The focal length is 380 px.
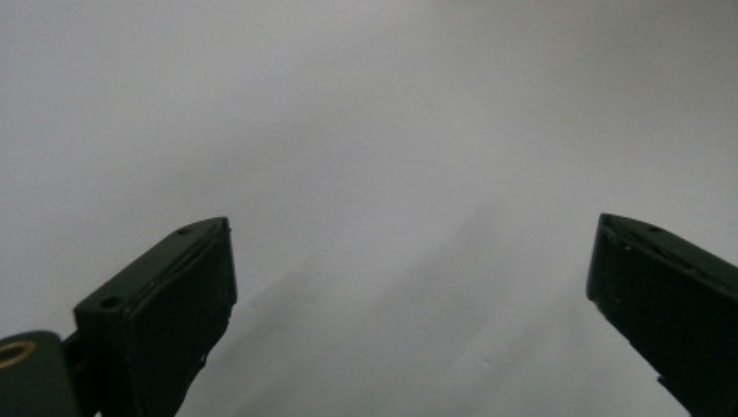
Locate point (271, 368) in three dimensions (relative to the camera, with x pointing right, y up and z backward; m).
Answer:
(-0.028, -0.045, -0.108)

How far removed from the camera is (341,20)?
18.7 centimetres

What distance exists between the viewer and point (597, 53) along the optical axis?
18.6 centimetres

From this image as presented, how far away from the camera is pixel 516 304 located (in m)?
0.121

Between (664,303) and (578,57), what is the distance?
153 mm

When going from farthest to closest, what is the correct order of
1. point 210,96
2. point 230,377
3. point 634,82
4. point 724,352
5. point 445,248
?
1. point 634,82
2. point 210,96
3. point 445,248
4. point 230,377
5. point 724,352

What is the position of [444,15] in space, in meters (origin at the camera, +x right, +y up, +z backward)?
(0.038, 0.099, -0.194)

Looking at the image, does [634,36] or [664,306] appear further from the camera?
[634,36]

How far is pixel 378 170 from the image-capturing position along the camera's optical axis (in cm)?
14.4

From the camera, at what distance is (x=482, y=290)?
0.403ft

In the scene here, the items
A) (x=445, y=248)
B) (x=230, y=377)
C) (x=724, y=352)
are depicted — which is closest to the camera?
(x=724, y=352)

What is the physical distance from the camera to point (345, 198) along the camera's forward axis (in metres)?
0.137

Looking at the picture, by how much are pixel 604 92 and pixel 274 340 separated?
0.174 metres

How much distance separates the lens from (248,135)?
5.83 inches

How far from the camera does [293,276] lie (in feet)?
0.398

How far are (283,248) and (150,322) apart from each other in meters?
0.066

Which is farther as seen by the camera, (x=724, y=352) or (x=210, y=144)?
(x=210, y=144)

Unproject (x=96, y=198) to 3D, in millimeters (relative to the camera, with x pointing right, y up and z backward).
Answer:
(-94, 3, -131)

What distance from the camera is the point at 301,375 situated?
0.107 m

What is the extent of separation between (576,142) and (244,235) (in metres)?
0.135

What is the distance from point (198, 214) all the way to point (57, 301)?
0.046 m

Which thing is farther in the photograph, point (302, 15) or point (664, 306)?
point (302, 15)

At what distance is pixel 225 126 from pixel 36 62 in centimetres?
9.0
